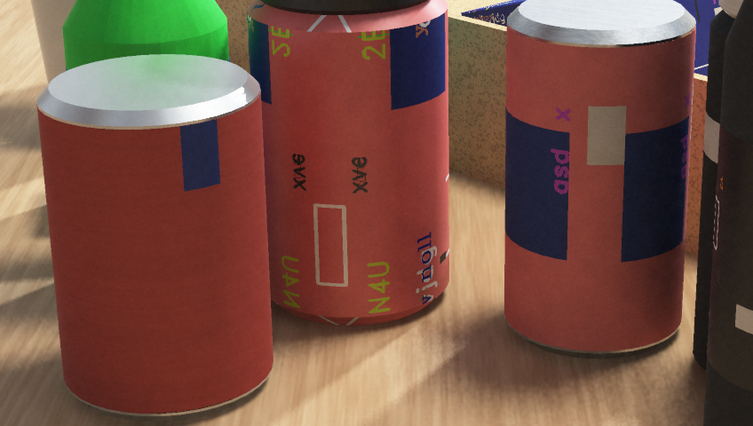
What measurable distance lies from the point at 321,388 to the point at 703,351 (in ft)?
0.438

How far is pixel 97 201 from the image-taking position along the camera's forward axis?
0.531m

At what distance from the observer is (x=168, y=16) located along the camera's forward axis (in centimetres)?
61.4

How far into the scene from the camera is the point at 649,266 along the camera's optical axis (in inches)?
23.03

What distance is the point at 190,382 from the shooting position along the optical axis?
0.553 metres

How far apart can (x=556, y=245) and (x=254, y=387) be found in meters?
0.117

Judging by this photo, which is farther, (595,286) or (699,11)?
(699,11)

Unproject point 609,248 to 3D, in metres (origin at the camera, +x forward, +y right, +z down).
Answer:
(0.578, 0.081, 0.012)

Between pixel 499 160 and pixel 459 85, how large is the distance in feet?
0.132

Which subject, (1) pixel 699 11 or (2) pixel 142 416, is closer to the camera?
(2) pixel 142 416

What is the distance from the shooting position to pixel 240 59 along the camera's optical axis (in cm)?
90.0

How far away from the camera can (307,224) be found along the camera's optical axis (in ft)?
2.007

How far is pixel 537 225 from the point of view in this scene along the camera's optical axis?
23.05 inches

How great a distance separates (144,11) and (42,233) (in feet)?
0.502

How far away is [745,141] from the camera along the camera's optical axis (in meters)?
0.465

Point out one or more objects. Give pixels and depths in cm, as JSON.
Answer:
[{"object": "can", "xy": [597, 173], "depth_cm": 56.9}]

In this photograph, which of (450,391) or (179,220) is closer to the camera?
(179,220)

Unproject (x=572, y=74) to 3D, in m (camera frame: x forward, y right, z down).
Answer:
(0.558, 0.066, -0.047)
